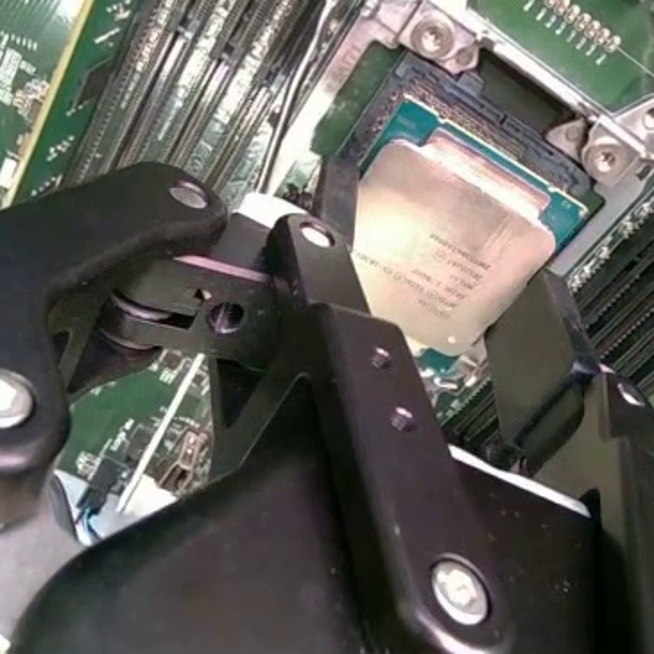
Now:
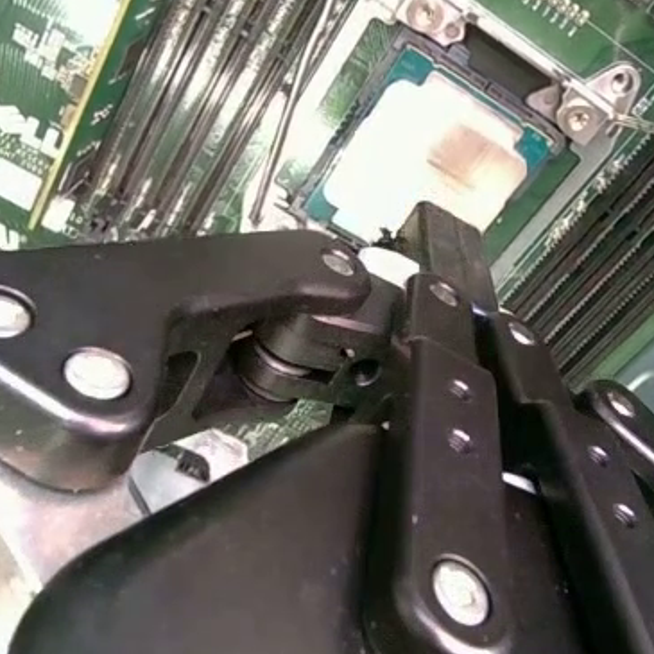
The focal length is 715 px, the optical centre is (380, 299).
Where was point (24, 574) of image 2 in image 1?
on the gripper
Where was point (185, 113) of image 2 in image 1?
[159, 143]
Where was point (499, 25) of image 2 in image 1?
[517, 52]
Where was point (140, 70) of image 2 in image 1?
[107, 97]
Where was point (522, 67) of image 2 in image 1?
[543, 98]
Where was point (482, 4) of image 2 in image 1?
[499, 27]
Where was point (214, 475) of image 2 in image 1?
hidden
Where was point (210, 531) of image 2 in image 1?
on the gripper
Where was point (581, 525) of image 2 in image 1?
on the gripper
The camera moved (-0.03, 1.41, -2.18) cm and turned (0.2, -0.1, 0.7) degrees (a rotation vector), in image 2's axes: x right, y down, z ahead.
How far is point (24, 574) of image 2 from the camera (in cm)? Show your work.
Same point in image 1: it moves with the camera, so can't triangulate
Estimated depth ≈ 6.0 cm
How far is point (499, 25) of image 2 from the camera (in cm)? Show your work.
Same point in image 1: (517, 52)
Lens distortion: small
Without the rotation = (517, 52) rotated by (-0.2, 0.1, -0.7) degrees = (515, 53)
Shift in y = 53 − 25 = 28 px
Pixels from centre = 53 − 299 = -246 px
Depth = (focal length × move down − pixels from centre × move ahead) / shift = (715 × 1.41 − (-246) × (-2.18)) / 28 = (1008.15 − 536.28) / 28 = 471.87 / 28 = 16.9 cm
